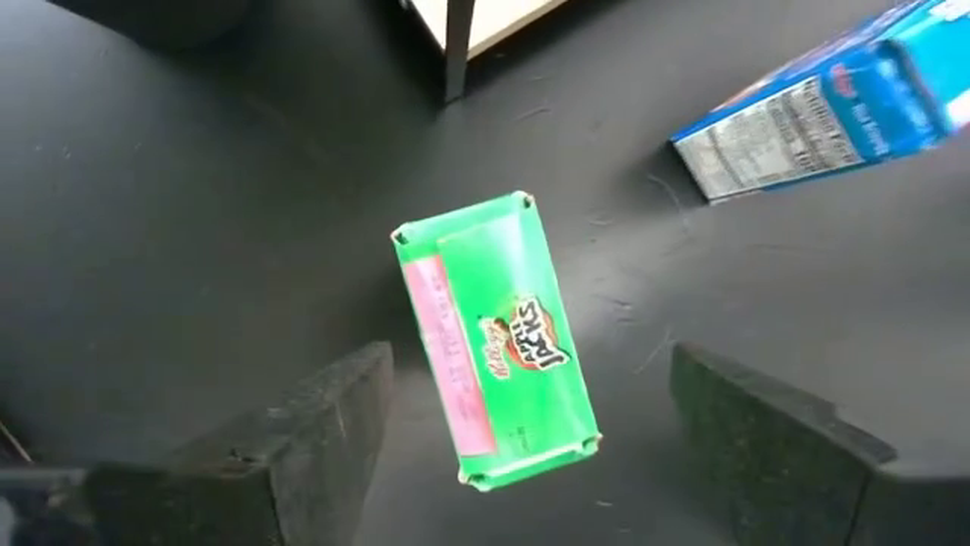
**Question:** Identify the direction, left or right, in which the blue carton at (864, 103) must move to be horizontally centred in the picture.
**Answer:** left

**Question:** Relative to the green carton at (473, 252), is the blue carton at (864, 103) on the left or the right in the image?
**Answer:** right

**Question:** To bring the blue carton at (864, 103) over to the green carton at (473, 252), does the robot need to move it down or up in the image?
**Answer:** down

